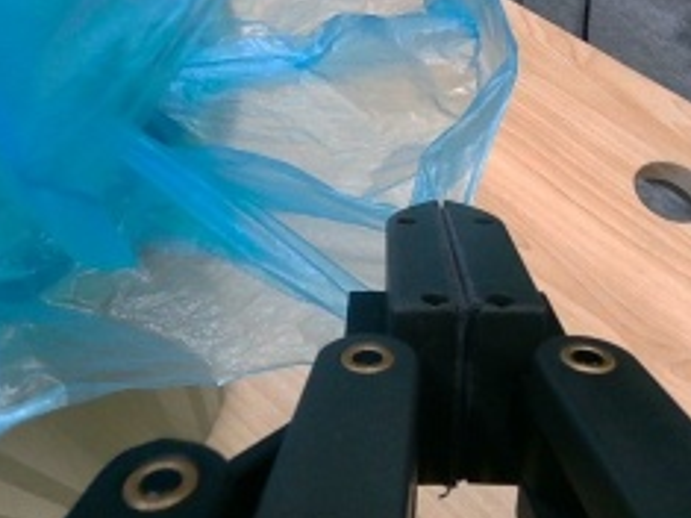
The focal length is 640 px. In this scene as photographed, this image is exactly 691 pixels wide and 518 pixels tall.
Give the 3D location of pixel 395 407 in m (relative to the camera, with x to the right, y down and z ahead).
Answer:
(0.005, 0.015, 0.065)

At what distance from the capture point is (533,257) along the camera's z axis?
0.37m

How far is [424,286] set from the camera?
8.4 centimetres

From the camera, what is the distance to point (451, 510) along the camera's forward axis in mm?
292

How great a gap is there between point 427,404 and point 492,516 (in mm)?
239

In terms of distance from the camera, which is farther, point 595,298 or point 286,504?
point 595,298

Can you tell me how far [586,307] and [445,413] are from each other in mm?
296

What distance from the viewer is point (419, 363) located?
0.07m

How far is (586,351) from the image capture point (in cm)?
7.3

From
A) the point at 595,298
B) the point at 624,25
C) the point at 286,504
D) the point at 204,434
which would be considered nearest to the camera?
the point at 286,504

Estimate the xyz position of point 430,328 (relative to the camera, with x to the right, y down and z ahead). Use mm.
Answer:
(11, 8, 79)

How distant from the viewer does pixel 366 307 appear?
0.301ft

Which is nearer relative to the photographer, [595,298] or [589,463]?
[589,463]

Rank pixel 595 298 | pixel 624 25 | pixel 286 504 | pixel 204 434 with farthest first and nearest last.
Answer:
1. pixel 624 25
2. pixel 595 298
3. pixel 204 434
4. pixel 286 504

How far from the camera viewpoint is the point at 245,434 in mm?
311

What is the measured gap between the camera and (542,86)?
1.462 feet

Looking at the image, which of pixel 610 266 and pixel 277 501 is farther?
pixel 610 266

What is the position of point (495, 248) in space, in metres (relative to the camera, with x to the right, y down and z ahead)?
(0.023, -0.002, 0.096)

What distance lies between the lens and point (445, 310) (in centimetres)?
7.8

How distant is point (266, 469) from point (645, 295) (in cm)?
33.7

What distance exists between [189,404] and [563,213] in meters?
0.24

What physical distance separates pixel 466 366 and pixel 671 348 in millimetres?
306
